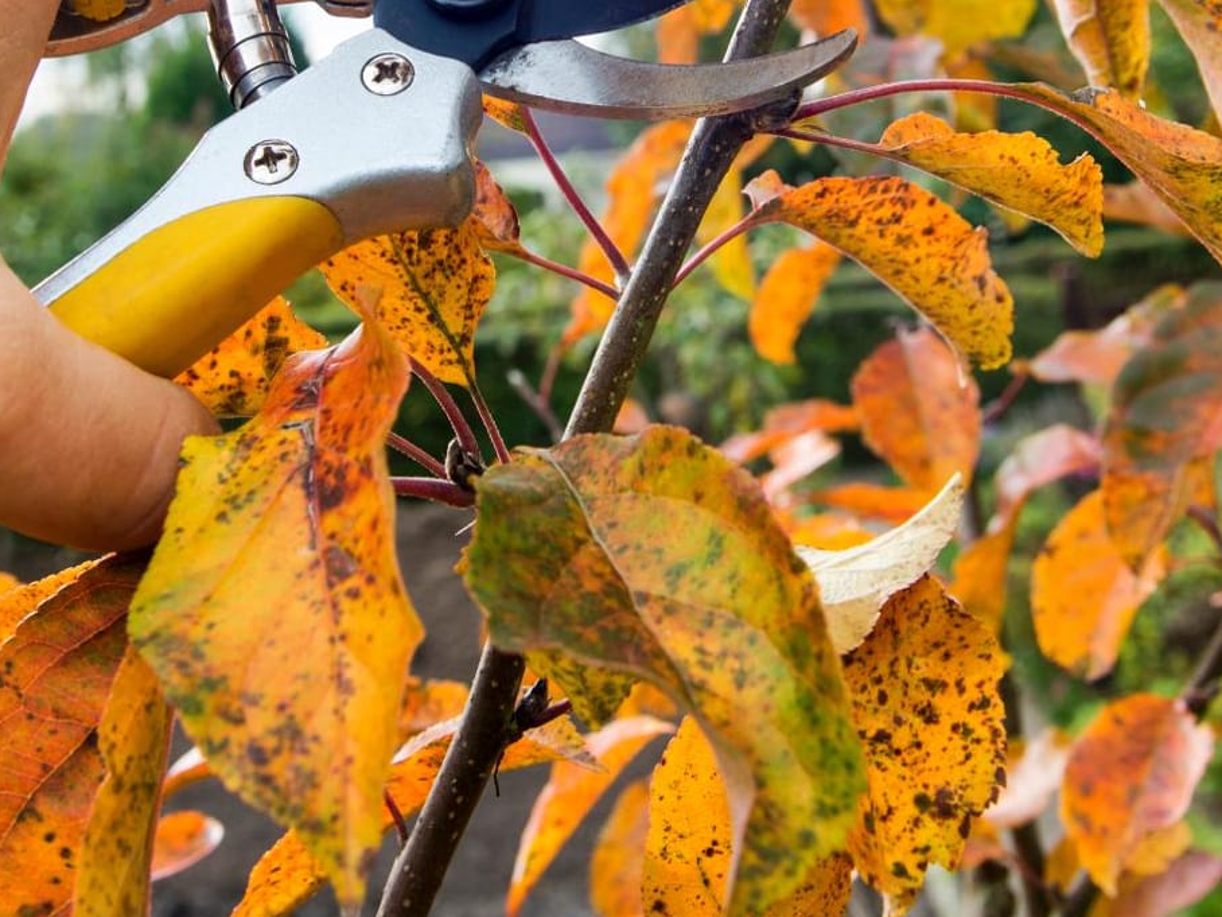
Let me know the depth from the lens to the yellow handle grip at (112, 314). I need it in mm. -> Depth: 274 millimeters.
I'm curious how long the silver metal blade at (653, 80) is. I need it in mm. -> Roughly 57 millimeters at its longest.
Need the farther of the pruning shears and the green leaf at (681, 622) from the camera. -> The pruning shears are further.
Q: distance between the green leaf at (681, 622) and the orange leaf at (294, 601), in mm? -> Around 47 millimeters, point to point.
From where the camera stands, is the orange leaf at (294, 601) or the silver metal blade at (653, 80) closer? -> The orange leaf is closest.
